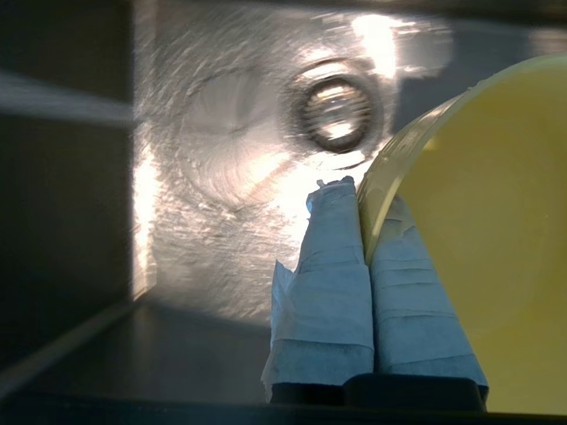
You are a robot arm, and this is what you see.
Measured from the camera, the point at <160, 134> is 472 millimetres away.
The distance between the lens and the point at <202, 151> is 465 millimetres.
Looking at the point at <182, 43> and the point at <421, 49>, the one further back is the point at <182, 43>.
